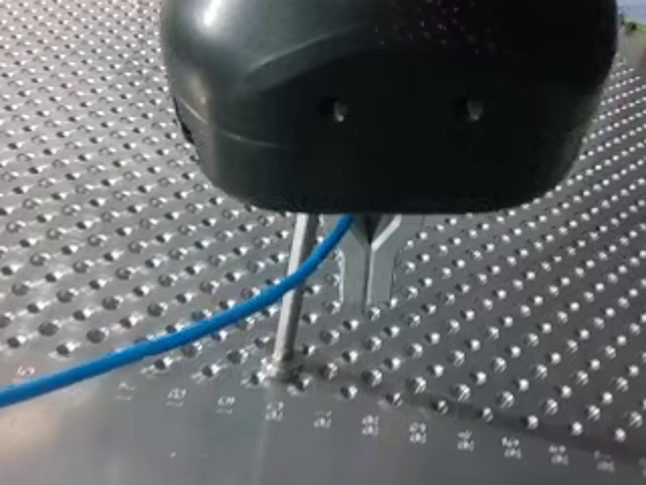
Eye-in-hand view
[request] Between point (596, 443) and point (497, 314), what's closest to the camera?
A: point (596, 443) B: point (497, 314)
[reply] A
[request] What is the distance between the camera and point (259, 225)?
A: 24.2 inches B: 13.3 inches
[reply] B
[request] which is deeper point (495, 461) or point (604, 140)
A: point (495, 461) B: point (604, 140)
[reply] B
